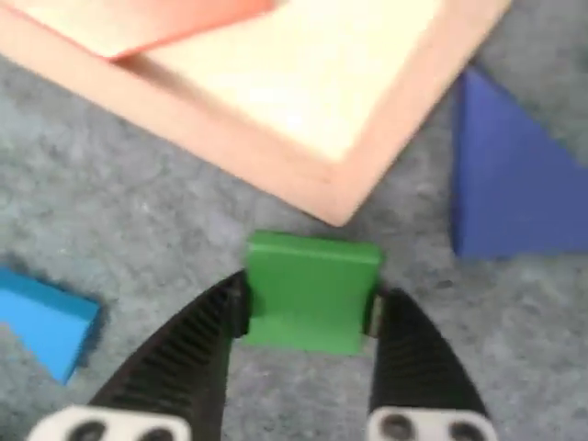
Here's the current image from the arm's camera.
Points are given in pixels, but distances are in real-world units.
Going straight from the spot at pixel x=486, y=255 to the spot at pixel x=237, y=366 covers 86 millimetres.
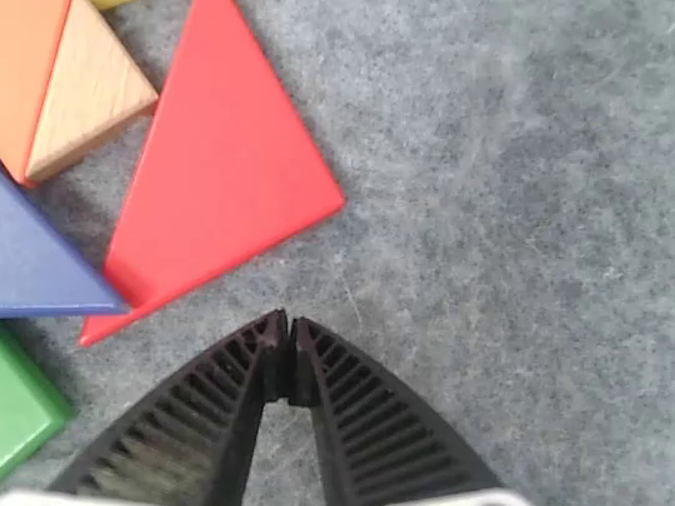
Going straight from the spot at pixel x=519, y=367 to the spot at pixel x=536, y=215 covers 38 millimetres.
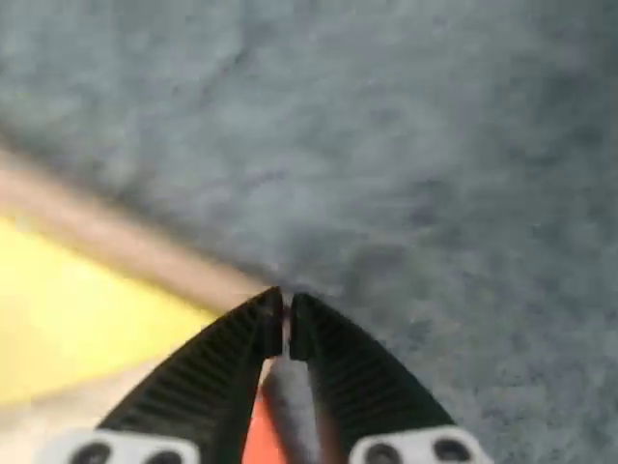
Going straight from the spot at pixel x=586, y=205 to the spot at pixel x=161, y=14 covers 126 millimetres.
